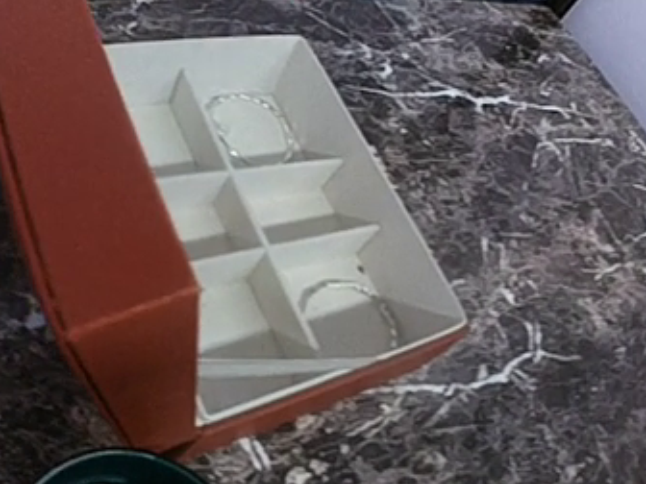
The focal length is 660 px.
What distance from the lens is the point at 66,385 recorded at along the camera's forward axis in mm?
311

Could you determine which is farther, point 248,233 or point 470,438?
point 470,438

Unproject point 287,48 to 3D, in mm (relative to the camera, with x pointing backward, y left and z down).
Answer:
(-437, 24, -131)

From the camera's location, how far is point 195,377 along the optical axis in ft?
0.57

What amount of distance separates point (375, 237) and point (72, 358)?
0.30 m

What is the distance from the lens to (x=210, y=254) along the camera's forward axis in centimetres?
37.8

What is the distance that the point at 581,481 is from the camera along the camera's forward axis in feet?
1.36

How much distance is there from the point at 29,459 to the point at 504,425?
29.1 centimetres

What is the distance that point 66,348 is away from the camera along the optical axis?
11.3 centimetres

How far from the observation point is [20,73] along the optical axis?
13.1cm

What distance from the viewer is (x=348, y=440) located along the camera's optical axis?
0.36 m

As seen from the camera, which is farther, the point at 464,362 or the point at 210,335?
the point at 464,362

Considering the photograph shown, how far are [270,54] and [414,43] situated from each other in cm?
22.1

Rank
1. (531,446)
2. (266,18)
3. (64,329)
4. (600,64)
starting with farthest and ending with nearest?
(600,64)
(266,18)
(531,446)
(64,329)

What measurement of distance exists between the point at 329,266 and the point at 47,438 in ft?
0.66

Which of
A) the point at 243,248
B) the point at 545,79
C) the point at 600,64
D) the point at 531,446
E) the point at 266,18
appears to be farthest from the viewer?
the point at 600,64

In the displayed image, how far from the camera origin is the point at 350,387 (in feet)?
1.11

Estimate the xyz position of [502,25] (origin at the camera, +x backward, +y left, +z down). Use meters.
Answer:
(-0.711, -0.206, -0.247)

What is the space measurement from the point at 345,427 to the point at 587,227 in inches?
12.90

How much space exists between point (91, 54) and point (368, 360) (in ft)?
0.71

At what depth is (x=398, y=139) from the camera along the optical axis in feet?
1.70

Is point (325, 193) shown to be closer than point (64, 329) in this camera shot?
No

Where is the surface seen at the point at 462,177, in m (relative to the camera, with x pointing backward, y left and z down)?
(-0.527, -0.113, -0.052)
